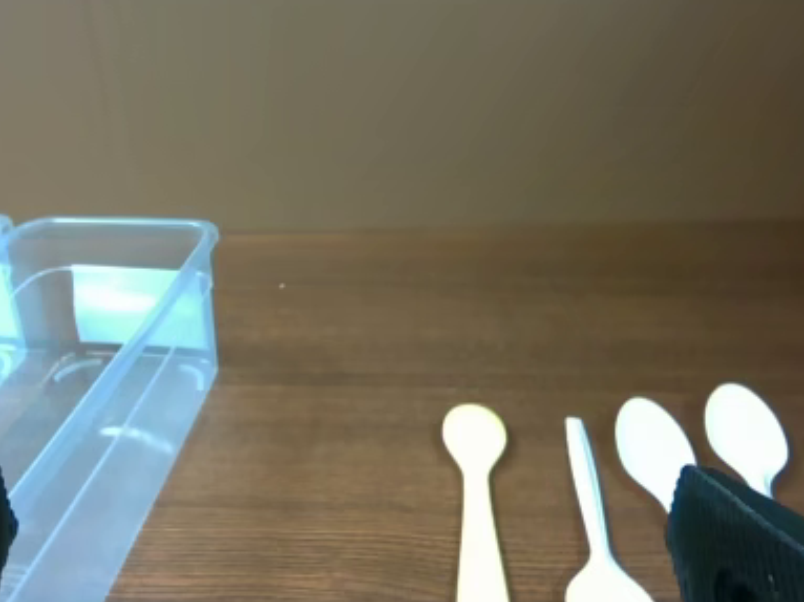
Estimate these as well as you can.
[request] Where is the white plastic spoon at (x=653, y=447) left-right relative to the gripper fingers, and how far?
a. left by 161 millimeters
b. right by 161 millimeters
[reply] b
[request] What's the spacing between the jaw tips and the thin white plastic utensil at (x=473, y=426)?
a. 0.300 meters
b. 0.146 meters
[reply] a
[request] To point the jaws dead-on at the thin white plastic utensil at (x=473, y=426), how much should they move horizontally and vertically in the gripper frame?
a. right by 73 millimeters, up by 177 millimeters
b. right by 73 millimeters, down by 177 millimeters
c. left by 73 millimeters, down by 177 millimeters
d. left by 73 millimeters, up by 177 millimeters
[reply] b
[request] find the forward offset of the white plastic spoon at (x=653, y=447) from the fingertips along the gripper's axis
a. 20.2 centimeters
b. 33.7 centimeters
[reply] a
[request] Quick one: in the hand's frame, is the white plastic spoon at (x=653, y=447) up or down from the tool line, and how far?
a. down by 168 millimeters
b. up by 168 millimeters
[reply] a
